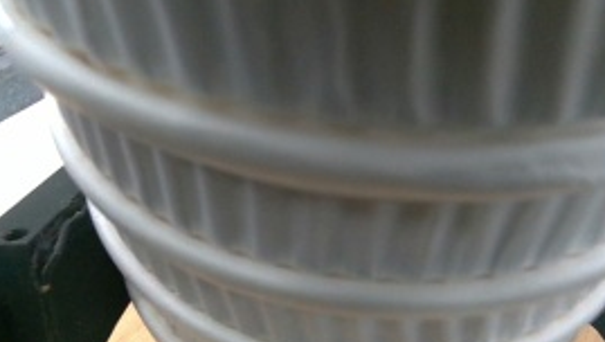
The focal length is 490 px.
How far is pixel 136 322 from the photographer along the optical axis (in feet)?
0.949

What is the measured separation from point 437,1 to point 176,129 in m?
0.018

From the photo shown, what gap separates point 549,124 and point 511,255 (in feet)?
0.034

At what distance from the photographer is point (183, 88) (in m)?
0.031

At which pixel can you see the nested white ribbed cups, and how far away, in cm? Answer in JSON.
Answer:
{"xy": [367, 187], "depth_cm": 3.1}

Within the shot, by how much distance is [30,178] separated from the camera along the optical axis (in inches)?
14.84

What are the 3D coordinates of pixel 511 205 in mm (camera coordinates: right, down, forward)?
(14, 2, 32)

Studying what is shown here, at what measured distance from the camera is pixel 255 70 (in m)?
0.029

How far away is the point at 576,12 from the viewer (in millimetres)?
26

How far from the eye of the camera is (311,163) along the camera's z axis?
1.21 inches

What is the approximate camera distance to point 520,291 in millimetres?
36

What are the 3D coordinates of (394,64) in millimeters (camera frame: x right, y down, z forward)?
(5, -6, 28)

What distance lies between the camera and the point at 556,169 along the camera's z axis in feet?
0.098
